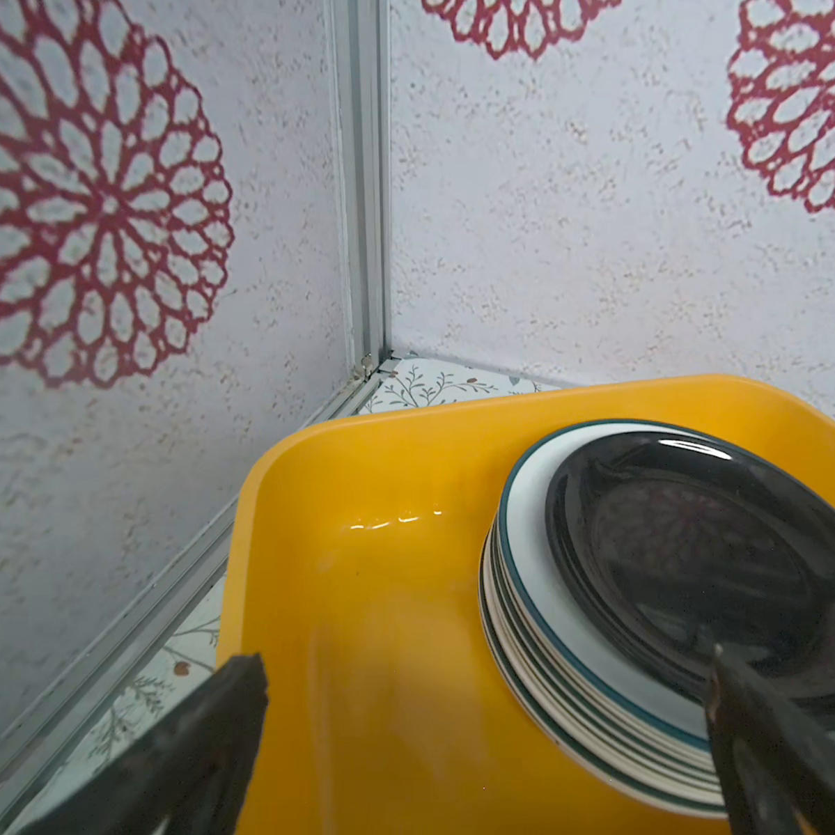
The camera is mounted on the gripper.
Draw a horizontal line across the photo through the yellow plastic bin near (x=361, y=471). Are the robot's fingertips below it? Yes.
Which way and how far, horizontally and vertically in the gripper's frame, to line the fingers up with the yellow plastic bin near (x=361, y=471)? The alignment correction needed for the yellow plastic bin near (x=361, y=471) in the end effector's frame is 6.7 cm left and 5.9 cm down.
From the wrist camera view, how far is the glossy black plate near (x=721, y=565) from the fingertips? About 17.1 cm from the glossy black plate near (x=721, y=565).
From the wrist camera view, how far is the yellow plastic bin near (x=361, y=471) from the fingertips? About 18.7 cm from the yellow plastic bin near (x=361, y=471).
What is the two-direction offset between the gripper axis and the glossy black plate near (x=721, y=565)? The in-plane displacement from the gripper axis to the glossy black plate near (x=721, y=565) amounts to 11.5 cm right and 7.1 cm down.
